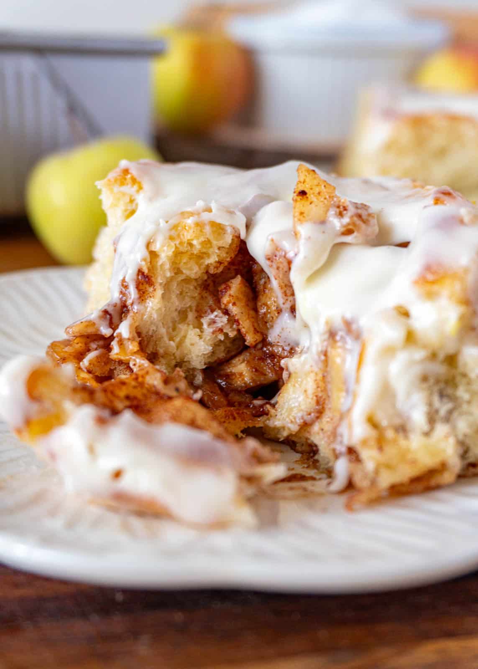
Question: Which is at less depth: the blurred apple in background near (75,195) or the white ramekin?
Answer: The blurred apple in background

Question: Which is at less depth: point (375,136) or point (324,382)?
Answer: Point (324,382)

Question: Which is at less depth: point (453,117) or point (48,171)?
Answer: Point (48,171)

